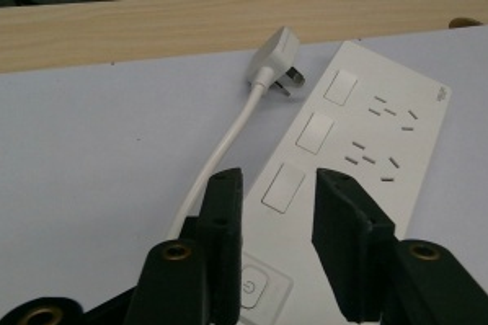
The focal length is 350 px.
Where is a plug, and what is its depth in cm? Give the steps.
Position in the image: (270, 67)
Edges: (261, 47), (299, 85)
Span in the image = sqrt((299 - 261)^2 + (85 - 47)^2) = 54 px
Actual span ≈ 3.8 cm
Depth = focal length * actual span / span in the image = 350 * 3.8 / 54 = 24.6 cm
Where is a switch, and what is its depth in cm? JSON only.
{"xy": [319, 126], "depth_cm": 21.8}
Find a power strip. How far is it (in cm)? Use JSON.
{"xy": [363, 129], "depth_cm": 22.1}
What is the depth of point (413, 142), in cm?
22.2
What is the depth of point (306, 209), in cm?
19.1
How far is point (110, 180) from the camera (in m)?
0.21
